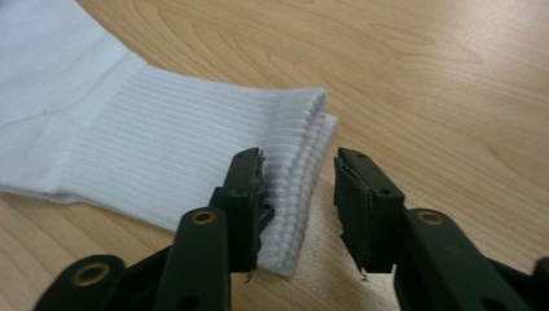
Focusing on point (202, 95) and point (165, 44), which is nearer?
point (202, 95)

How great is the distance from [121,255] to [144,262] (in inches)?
2.49

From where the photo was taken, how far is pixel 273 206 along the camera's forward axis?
9.1 cm

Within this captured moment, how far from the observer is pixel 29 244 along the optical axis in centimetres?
12.0

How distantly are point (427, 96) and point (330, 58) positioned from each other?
0.053 meters

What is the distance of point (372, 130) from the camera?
0.132m

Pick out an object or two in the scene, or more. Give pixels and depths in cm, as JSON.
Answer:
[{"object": "ribbed cuff", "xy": [294, 195], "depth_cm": 9.1}]

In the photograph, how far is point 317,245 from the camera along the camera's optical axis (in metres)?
0.112

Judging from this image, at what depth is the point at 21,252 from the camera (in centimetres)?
11.9

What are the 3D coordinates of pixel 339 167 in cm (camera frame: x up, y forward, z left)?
(-0.4, 8.9, -2.1)

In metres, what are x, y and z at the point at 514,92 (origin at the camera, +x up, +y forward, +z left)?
(0.030, 0.136, -0.117)

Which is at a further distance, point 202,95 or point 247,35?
point 247,35

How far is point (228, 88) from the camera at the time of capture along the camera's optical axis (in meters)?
0.136

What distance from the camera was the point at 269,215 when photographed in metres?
0.089

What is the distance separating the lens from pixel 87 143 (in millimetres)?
126

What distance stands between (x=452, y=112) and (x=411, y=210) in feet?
0.291

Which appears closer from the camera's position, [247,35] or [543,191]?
[543,191]

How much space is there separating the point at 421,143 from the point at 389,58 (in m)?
0.052
